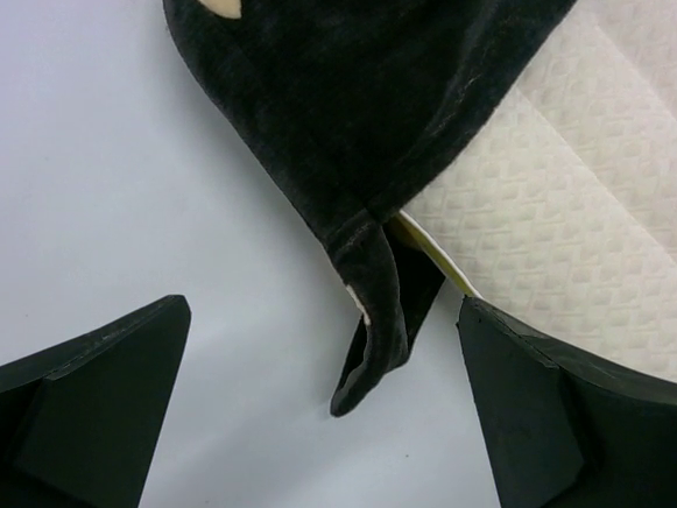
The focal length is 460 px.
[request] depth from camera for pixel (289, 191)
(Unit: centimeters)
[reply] Roughly 28.1 cm.
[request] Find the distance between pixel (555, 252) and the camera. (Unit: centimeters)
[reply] About 25.3 cm from the camera.
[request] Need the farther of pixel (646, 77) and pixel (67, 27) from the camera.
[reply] Pixel (67, 27) is deeper.
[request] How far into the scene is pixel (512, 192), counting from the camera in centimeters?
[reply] About 25.2 cm from the camera.
